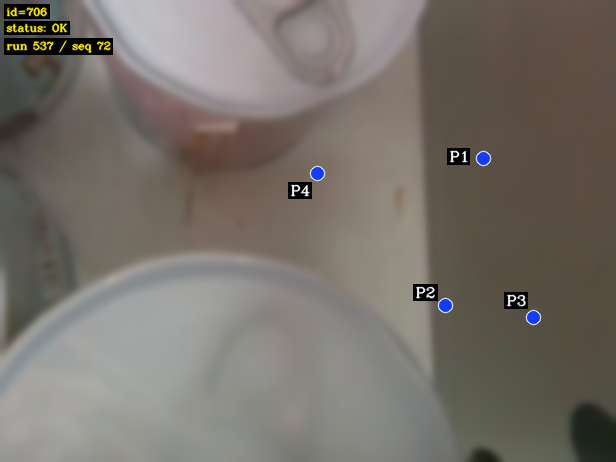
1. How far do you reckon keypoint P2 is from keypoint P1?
About 4.4 cm.
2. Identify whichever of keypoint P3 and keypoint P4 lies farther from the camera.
Keypoint P4.
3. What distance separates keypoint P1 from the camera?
14.4 cm.
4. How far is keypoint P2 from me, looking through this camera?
Around 16.3 cm.
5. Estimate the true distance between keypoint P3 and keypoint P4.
About 7.0 cm, straight-line.
